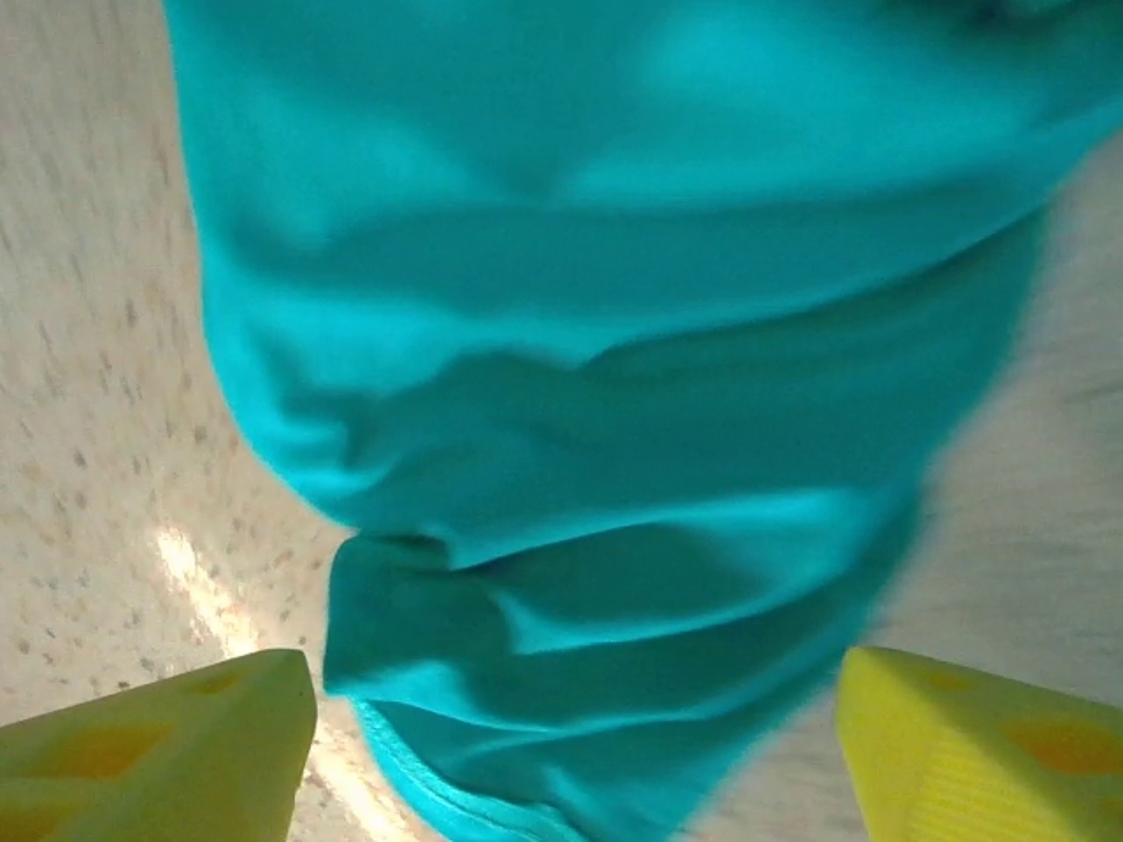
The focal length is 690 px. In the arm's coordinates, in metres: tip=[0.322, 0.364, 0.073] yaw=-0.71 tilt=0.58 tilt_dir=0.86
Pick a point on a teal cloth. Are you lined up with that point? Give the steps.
Teal cloth: at (609, 302)
Spot straight below the gripper: (573, 623)
Offset right in the image ≈ 0.008 m
Offset up in the image ≈ 0.064 m
Image right, in the arm's axes = (cos(yaw), sin(yaw)) = (cos(-0.71), sin(-0.71)) = (0.758, -0.652)
Image up, in the arm's axes = (-sin(yaw), cos(yaw)) = (0.652, 0.758)
Move = offset right * image right + offset up * image up = 0.008 * (0.758, -0.652) + 0.064 * (0.652, 0.758) = (0.048, 0.043) m
Goal = tip + move = (0.322, 0.364) + (0.048, 0.043) = (0.370, 0.407) m
Length of the move = sqrt(0.048^2 + 0.043^2) = 0.064 m
Lined up (within 0.02 m)? 0.064 >= 0.02, so no
